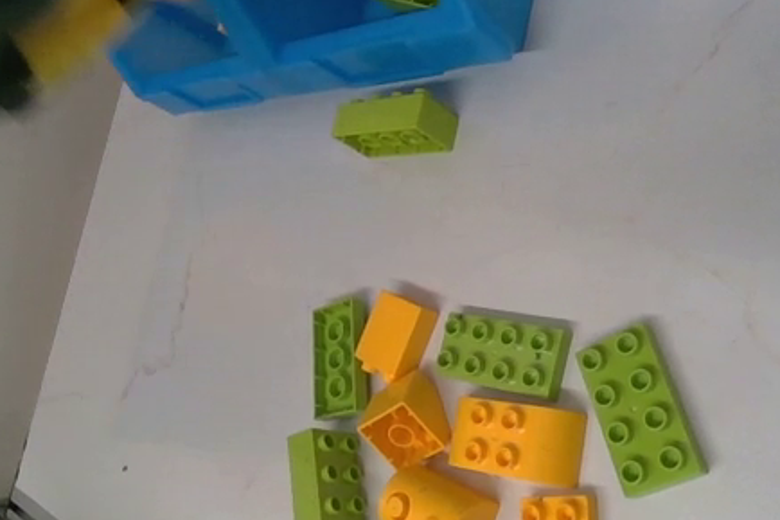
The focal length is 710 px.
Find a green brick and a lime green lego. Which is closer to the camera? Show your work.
Green brick: at (644, 425), depth ≈ 27.6 cm
Lime green lego: at (392, 125), depth ≈ 36.8 cm
Compare the depths: 27.6 < 36.8
Closer to the camera: green brick
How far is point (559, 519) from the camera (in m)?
0.288
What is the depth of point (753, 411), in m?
0.260
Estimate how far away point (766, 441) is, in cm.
25.5
